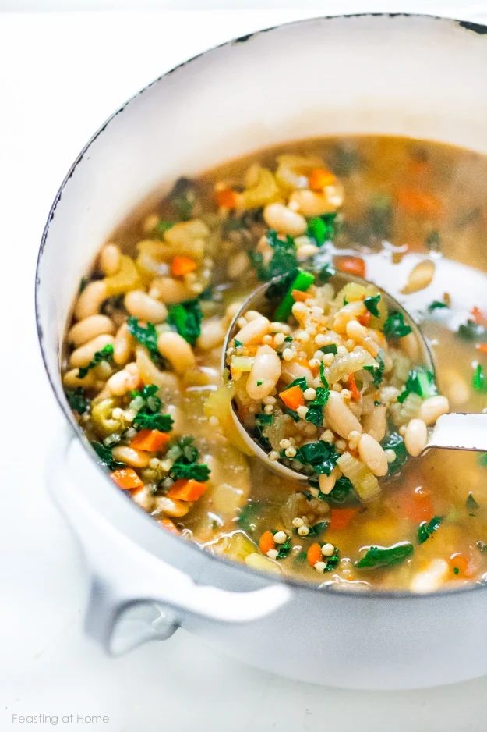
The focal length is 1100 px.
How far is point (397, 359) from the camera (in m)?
0.40
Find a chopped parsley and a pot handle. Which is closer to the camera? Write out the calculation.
Chopped parsley: pixel (385, 556), depth ≈ 37.4 cm
Pot handle: pixel (138, 571), depth ≈ 31.4 cm
Depths: 31.4 < 37.4
Closer: pot handle
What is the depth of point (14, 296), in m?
0.42
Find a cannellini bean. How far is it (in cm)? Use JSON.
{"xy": [263, 373], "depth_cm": 36.8}
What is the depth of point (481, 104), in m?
0.43
